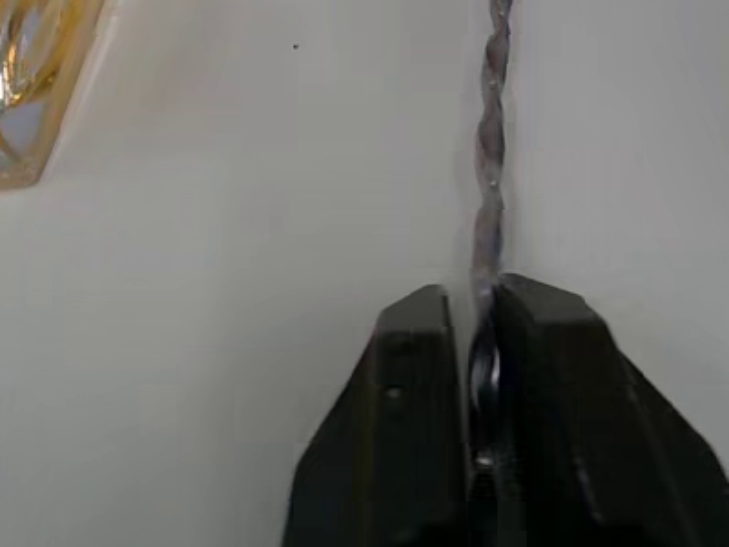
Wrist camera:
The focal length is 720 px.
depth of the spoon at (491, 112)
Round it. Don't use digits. Twelve centimetres.
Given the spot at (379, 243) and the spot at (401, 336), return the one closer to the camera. The spot at (401, 336).
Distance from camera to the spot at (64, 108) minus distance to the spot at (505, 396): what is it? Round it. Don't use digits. Five centimetres.
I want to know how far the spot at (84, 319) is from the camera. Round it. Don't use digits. Eleven centimetres.
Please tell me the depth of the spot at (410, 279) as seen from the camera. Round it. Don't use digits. Ten centimetres.
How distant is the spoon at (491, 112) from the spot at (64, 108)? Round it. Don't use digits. Eight centimetres.
